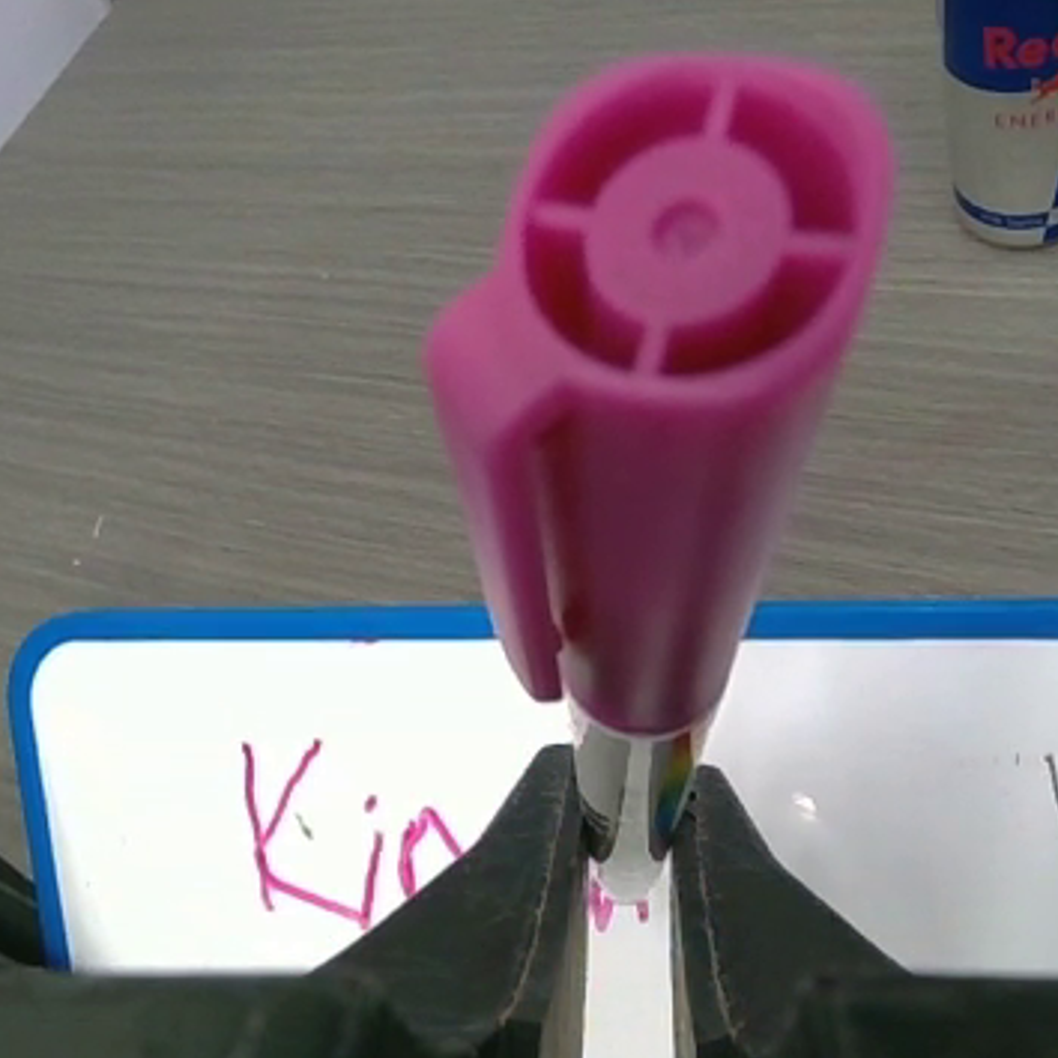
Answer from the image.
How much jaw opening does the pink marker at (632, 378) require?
18 millimeters
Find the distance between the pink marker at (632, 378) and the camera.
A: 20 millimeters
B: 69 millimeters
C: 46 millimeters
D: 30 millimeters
C
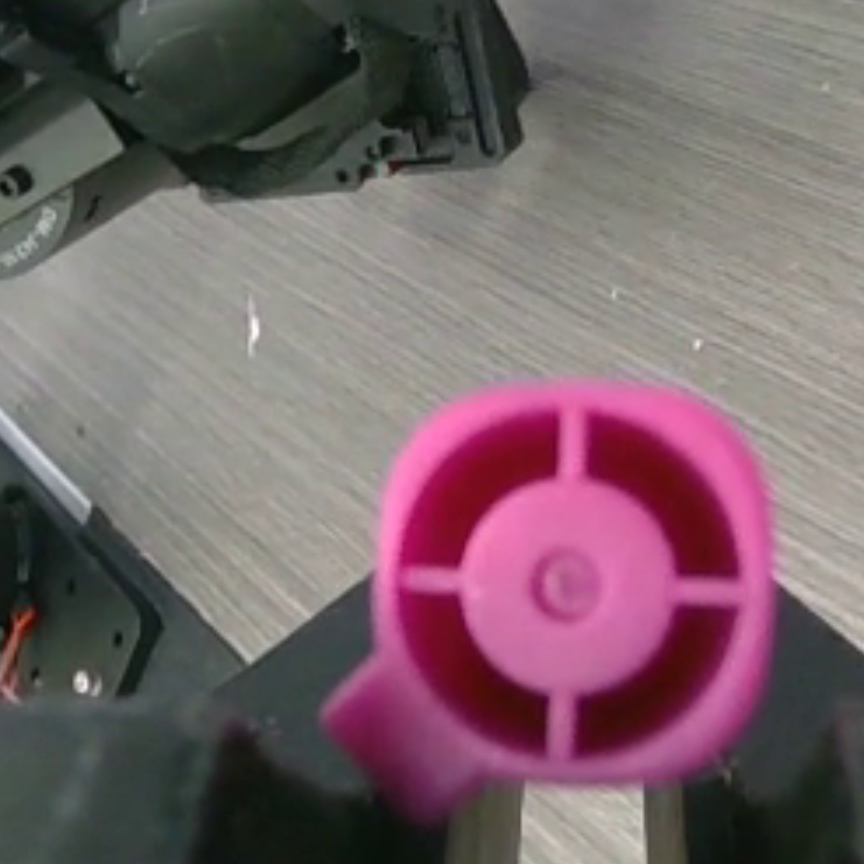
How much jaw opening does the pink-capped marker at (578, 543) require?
19 millimeters
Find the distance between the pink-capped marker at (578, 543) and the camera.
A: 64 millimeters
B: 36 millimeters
A
